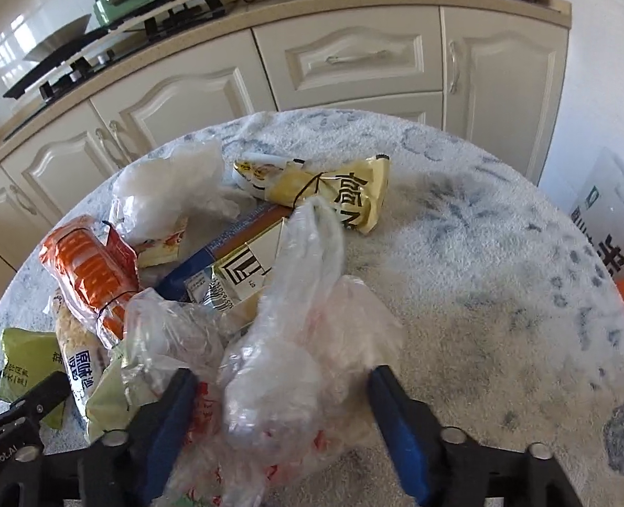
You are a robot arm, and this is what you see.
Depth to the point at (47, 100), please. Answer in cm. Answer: About 63.8 cm.
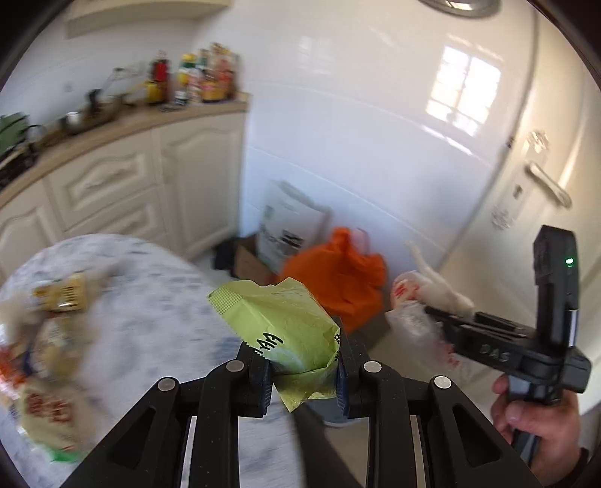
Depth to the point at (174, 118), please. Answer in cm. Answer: About 59.6 cm.
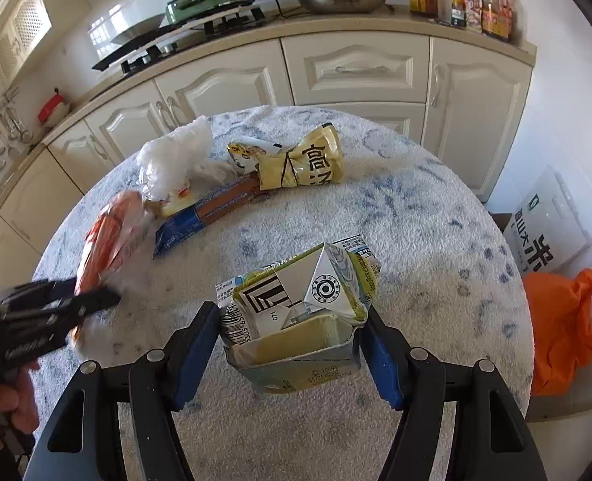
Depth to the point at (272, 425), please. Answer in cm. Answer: About 10.8 cm.
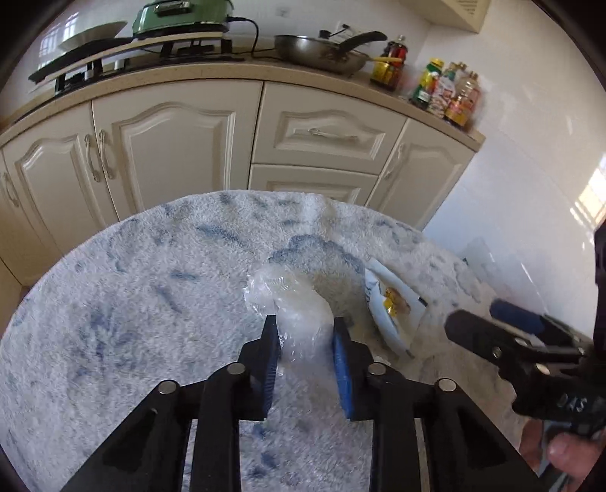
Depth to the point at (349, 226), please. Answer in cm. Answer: About 16.9 cm.
